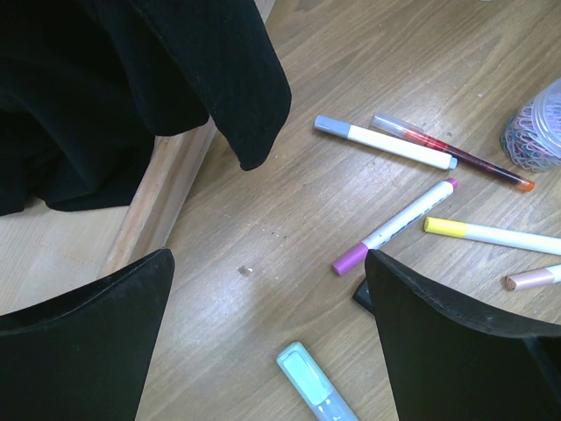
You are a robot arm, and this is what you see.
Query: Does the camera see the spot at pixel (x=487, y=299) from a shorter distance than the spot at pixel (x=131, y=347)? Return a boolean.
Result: false
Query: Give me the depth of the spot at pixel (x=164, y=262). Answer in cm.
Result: approx. 14.0 centimetres
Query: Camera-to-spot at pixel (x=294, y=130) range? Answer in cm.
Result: approx. 30.4 centimetres
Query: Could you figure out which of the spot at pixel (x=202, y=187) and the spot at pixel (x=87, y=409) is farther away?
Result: the spot at pixel (x=202, y=187)
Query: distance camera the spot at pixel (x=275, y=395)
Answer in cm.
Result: approx. 26.9 centimetres
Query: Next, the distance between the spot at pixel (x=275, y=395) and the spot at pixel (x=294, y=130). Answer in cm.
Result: approx. 22.1 centimetres
